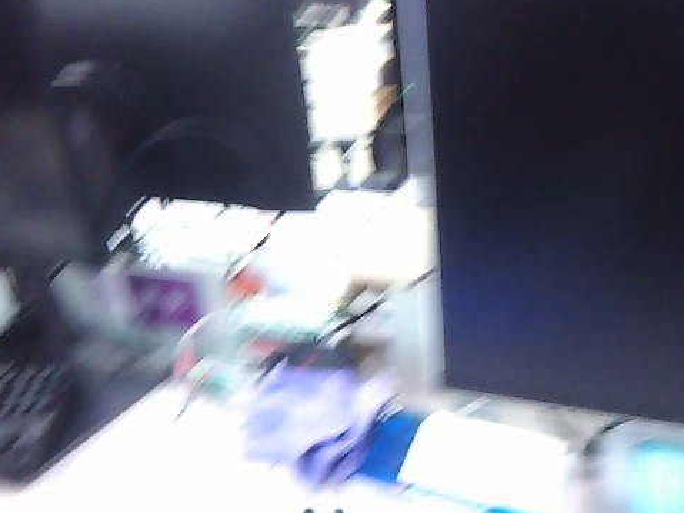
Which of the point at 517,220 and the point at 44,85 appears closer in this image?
the point at 517,220

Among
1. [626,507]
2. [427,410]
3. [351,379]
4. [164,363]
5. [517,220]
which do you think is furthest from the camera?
[164,363]

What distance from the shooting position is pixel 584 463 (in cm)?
62.0

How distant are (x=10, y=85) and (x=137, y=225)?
390mm

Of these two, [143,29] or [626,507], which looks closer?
[626,507]

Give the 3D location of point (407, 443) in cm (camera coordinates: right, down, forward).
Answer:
(6.5, 18.6, 64.3)

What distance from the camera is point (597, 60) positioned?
35.5 cm

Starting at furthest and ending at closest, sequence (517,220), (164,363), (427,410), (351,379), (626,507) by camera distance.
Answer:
(164,363)
(351,379)
(427,410)
(626,507)
(517,220)

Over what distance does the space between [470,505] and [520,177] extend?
12.66 inches

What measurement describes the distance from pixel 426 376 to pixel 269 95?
358 mm

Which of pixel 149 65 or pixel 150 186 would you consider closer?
pixel 149 65

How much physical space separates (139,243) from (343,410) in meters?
0.332

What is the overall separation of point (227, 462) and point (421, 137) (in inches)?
17.09

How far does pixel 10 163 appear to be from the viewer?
0.553 m

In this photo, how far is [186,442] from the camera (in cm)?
73.2

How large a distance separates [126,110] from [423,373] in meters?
0.474

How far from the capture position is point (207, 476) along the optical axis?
677mm

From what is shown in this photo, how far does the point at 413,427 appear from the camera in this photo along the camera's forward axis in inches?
25.83

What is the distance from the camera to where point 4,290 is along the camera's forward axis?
751 millimetres

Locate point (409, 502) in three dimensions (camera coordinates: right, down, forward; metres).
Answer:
(0.062, 0.227, 0.597)

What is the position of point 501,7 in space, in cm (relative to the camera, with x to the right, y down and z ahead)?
(9.1, -14.2, 36.9)

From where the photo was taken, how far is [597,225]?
39.3cm

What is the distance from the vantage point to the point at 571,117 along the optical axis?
376 mm
